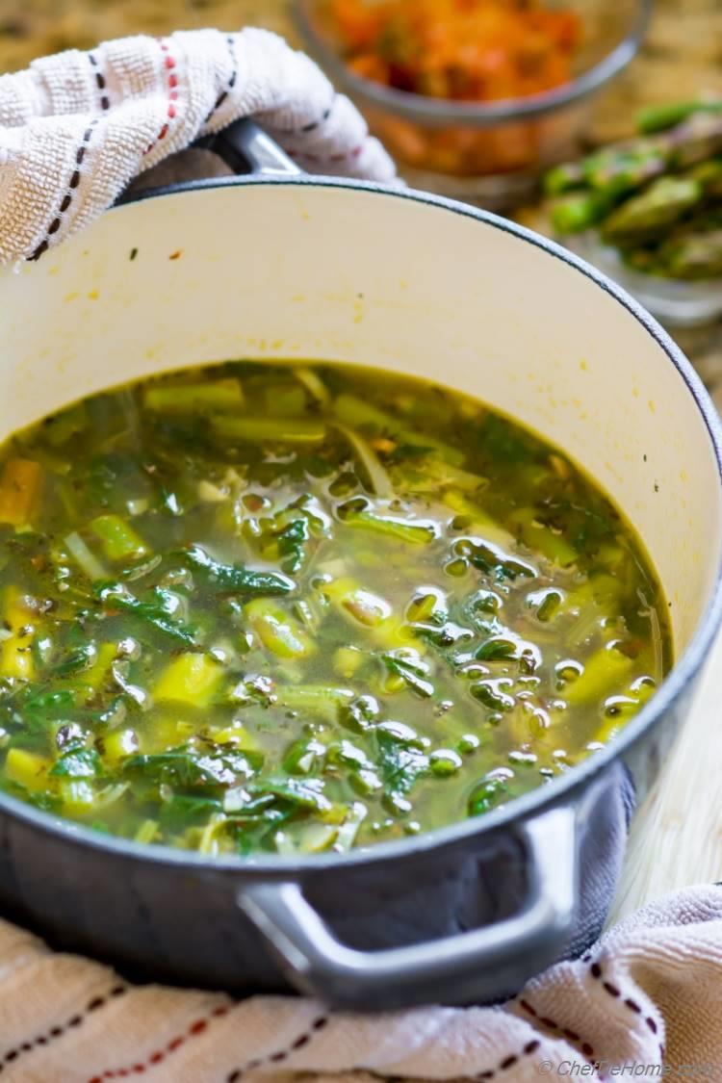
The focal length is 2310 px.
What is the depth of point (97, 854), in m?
0.71
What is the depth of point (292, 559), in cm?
90.5
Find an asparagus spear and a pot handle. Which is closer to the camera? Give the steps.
Asparagus spear: pixel (652, 210), depth ≈ 120.6 cm
Pot handle: pixel (442, 956), depth ≈ 68.0 cm
Comparison: 68.0 < 120.6
Closer: pot handle
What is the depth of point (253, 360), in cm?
98.5
